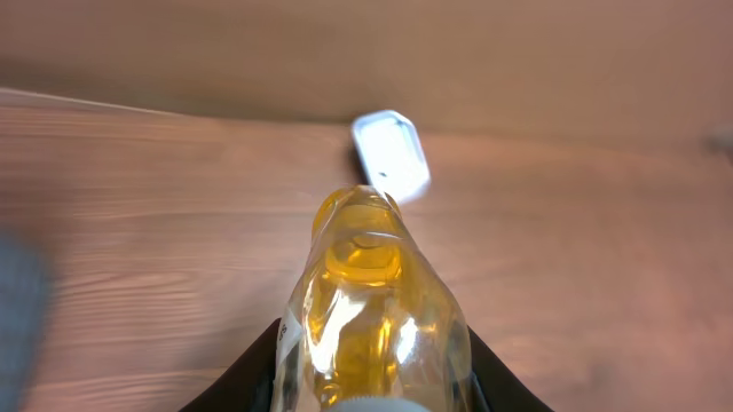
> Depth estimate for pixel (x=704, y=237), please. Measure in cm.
From where the picture was taken, pixel (x=704, y=237) is about 75.4 centimetres away.
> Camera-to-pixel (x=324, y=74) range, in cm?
Measured from the camera, pixel (x=324, y=74) is 54.8 centimetres away.
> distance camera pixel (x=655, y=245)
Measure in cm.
Pixel (x=655, y=245) lies at roughly 71.5 centimetres from the camera.
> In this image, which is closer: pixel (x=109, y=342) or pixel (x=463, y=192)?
When pixel (x=109, y=342) and pixel (x=463, y=192) are compared by distance to the camera, the closer is pixel (x=109, y=342).
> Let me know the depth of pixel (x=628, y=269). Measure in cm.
The camera sees pixel (x=628, y=269) at a depth of 67.7 centimetres.
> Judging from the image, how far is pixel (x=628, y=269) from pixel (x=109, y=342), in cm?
Between pixel (x=628, y=269) and pixel (x=109, y=342), the distance is 82.7 centimetres.
